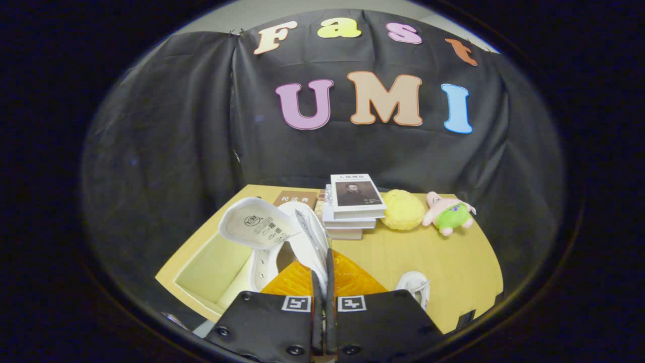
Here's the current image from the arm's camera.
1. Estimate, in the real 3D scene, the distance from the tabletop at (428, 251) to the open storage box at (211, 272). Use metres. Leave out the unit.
0.626
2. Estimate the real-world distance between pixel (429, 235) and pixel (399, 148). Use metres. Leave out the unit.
0.523
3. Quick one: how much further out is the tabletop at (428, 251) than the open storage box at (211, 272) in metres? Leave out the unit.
0.144
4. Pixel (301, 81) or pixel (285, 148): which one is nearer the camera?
pixel (301, 81)
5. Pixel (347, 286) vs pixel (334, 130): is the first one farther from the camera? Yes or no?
no
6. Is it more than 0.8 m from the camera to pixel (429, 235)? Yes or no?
no
